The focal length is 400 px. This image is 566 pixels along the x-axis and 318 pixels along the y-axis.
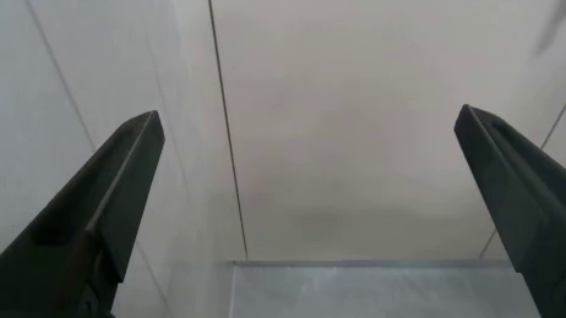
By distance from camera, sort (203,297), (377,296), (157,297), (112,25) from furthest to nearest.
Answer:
(377,296) → (203,297) → (157,297) → (112,25)

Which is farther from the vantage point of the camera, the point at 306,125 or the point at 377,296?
the point at 377,296

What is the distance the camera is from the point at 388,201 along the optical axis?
58.6cm

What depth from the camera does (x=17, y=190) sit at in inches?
6.69

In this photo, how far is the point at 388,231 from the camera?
0.641 metres

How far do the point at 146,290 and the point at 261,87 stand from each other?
23.6cm

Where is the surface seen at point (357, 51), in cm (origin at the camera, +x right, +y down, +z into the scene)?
(7.7, -11.1, 41.0)

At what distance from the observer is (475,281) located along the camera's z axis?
2.567ft

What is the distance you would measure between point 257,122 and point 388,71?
0.162 metres

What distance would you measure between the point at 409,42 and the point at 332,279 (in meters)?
0.523

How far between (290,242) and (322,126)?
0.853ft

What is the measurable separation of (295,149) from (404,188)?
17.2 cm

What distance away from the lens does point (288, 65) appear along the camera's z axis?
42.3 cm

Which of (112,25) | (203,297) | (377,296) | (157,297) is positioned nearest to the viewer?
(112,25)

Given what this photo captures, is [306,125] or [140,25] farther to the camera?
[306,125]

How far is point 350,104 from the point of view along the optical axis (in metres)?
0.459

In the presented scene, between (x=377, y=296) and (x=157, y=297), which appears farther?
(x=377, y=296)

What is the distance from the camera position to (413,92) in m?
0.445

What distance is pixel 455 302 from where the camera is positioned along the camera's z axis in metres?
0.759

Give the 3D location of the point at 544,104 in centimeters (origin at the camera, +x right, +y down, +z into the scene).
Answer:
(30.1, -6.3, 45.6)

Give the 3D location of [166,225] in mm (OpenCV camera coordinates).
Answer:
(-107, 61, 369)

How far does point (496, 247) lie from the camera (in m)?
0.691

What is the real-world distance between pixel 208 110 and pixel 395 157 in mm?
243
